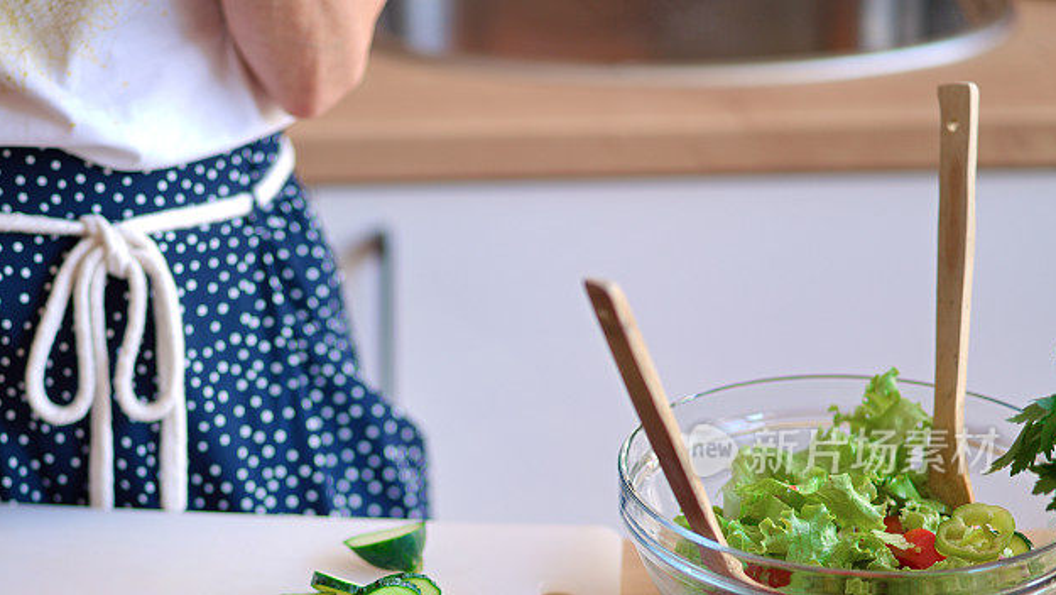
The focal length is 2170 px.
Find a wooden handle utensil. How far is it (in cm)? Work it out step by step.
Location: (952, 291)
Edges: (945, 501), (958, 85)
Span in pixels = √((958 - 945)² + (501 - 85)²) = 416 px
True span ≈ 22.3 cm
Distance from the camera = focal length · true span / span in pixels = 2170 · 22.3 / 416 = 116.3 cm
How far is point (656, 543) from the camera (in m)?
1.148
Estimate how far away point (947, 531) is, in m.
1.149
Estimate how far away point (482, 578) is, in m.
1.271
